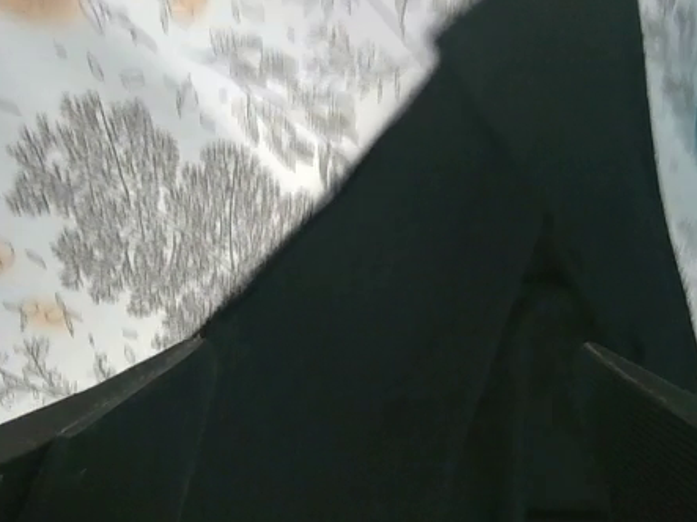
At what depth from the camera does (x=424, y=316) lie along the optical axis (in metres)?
0.300

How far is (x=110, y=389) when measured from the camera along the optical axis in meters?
0.110

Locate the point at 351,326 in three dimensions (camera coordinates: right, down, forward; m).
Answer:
(0.002, 0.031, 0.289)

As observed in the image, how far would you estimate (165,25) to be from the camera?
222 millimetres

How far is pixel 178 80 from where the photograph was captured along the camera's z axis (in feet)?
0.755

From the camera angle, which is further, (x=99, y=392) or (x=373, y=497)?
(x=373, y=497)

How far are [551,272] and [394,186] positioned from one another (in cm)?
10.1

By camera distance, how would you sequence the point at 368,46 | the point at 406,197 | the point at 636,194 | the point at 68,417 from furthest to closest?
the point at 636,194 → the point at 406,197 → the point at 368,46 → the point at 68,417

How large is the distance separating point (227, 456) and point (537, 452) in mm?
182

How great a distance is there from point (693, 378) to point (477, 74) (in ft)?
0.884

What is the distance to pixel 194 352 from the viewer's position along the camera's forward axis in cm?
13.8

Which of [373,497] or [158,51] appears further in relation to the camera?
[373,497]

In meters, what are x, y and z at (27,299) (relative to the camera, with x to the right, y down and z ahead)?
(-0.119, 0.015, 0.238)

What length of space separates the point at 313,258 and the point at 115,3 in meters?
0.121

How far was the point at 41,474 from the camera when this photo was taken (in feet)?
0.267

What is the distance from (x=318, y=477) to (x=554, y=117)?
0.212 metres

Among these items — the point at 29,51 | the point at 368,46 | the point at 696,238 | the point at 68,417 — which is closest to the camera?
the point at 68,417

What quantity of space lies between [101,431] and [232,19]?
0.174m

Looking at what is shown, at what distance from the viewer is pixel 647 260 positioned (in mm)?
341

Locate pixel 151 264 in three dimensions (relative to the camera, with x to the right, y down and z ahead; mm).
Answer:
(-77, 2, 250)

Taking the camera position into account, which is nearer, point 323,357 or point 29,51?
point 29,51

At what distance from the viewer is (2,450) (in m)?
0.083

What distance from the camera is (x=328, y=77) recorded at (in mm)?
248
